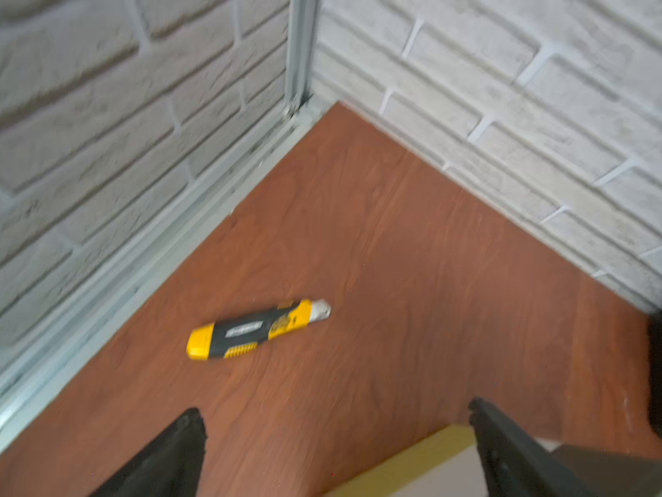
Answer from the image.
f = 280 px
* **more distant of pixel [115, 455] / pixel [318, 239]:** pixel [318, 239]
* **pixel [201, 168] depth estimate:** 424 mm
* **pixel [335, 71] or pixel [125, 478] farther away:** pixel [335, 71]
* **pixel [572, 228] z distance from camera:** 445 mm
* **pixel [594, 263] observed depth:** 461 mm
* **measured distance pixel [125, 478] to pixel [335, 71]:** 541 mm
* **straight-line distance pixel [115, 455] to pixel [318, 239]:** 298 mm
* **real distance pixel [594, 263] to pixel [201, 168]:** 661 mm
